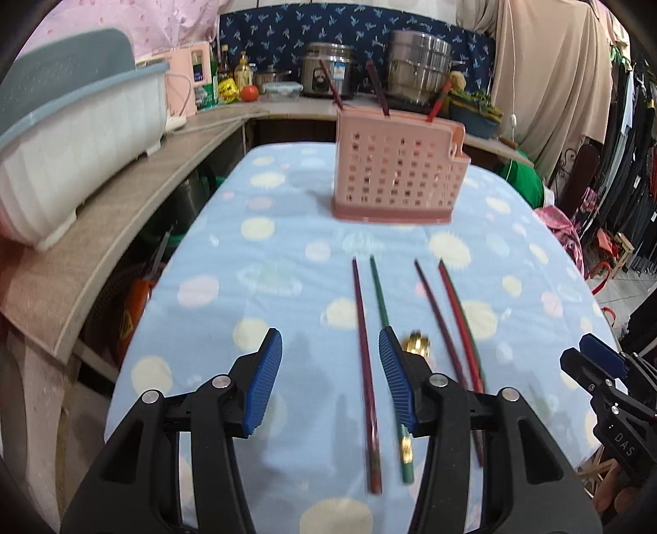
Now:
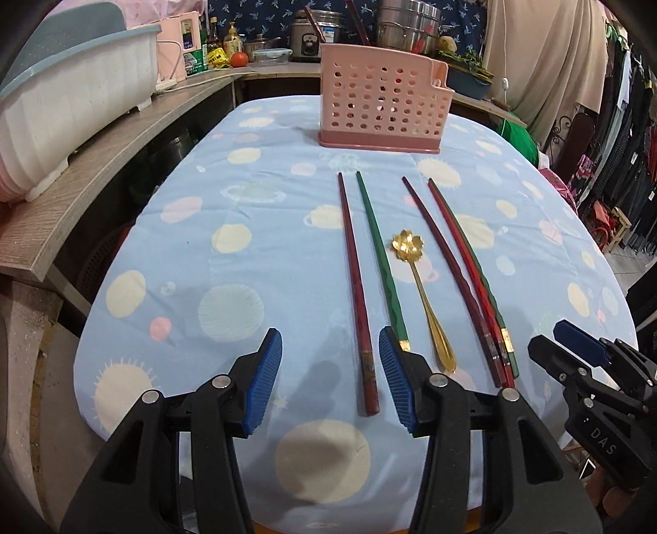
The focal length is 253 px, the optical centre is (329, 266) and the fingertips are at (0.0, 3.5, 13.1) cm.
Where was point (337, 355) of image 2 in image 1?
[349, 449]
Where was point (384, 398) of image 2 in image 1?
[388, 477]
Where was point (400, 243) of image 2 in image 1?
[409, 346]
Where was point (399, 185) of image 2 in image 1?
[411, 271]
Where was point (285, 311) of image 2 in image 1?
[304, 408]
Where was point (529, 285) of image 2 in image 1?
[523, 368]
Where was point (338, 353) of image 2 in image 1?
[350, 446]
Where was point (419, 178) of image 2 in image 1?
[431, 260]
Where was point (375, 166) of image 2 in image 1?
[388, 247]
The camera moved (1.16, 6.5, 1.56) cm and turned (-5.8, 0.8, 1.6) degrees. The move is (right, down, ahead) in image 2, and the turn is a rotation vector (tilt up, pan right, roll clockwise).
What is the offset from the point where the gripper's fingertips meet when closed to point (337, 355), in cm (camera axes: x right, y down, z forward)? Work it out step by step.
In image 1: (349, 449)
Lens distortion: too large to triangulate
Depth by eye: about 14.8 cm
Right of the camera: about 0.5 cm
Down from the camera: about 5.5 cm
From the fingertips = (right, down, depth) - fingertips = (0.5, 5.5, 14.8) - (0.0, 3.5, 13.1) = (0.5, 2.0, 1.7) cm
Would closing now pinch that exact spot? no
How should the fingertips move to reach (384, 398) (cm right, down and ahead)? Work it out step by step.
In image 1: (388, 477)
Lens distortion: too large to triangulate
Depth by eye: about 13.1 cm
Right of the camera: about 3.2 cm
Down from the camera: about 7.8 cm
From the fingertips = (right, down, depth) - fingertips = (3.2, 7.8, 13.1) - (0.0, 3.5, 13.1) = (3.2, 4.3, 0.0) cm
Would closing now pinch that exact spot? no
